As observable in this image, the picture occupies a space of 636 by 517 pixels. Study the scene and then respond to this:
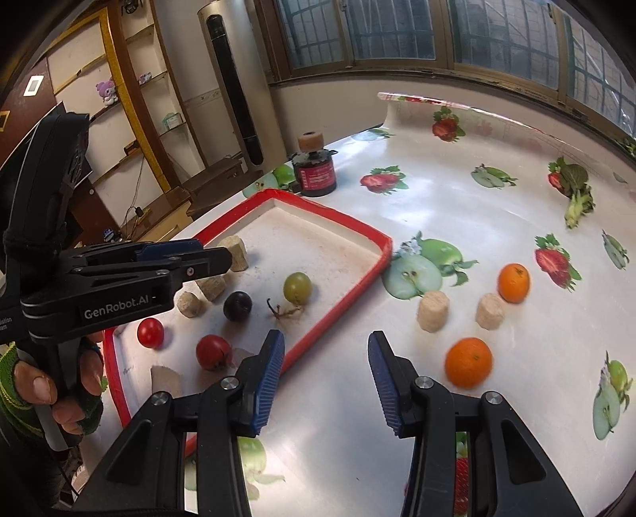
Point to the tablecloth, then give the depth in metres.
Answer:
[457, 207], 0.276 metres

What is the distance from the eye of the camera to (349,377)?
0.17m

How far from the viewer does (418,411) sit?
0.225ft

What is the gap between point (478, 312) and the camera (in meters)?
0.17

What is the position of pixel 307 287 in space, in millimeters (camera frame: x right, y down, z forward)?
(-14, 12, 210)

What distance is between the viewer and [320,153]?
1.036 feet

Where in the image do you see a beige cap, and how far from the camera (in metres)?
(311, 140), 0.281 metres

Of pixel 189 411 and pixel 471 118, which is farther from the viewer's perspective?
pixel 471 118

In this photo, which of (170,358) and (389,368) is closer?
(389,368)

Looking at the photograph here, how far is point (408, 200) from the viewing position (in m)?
0.30

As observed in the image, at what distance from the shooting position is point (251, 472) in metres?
0.13

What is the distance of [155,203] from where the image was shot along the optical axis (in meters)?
1.60

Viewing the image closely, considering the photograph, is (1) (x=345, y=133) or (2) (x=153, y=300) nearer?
(2) (x=153, y=300)

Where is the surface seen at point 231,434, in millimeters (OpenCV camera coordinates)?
(-27, 47, 57)

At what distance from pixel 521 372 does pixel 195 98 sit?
235.7 cm

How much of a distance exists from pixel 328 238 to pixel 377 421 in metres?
0.19

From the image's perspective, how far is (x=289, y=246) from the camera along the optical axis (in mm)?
274

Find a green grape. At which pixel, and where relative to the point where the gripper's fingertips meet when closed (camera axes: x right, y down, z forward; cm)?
(297, 286), offset (-2.4, -2.5, 7.8)

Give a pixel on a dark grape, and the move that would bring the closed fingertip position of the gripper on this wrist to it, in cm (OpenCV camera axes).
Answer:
[237,305], offset (-7.7, -0.8, 7.7)

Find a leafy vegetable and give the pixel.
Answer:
(576, 199)

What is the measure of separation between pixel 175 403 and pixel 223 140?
227.4 cm

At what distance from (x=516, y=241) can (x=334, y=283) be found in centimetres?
22.2
